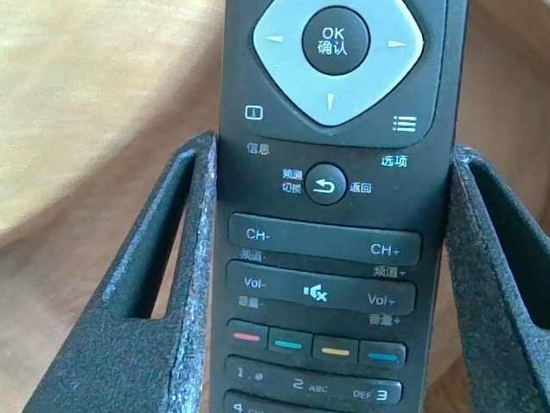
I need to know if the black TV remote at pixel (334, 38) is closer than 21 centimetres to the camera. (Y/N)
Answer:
Y
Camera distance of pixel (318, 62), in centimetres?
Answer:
Its depth is about 11.2 centimetres.
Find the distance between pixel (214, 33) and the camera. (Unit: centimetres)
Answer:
Somewhere near 19.6 centimetres.
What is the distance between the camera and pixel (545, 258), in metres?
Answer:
Estimated at 0.090 metres.
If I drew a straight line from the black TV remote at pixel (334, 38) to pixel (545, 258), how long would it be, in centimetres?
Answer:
About 5.6 centimetres, straight-line.
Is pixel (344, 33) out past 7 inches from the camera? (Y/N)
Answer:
N
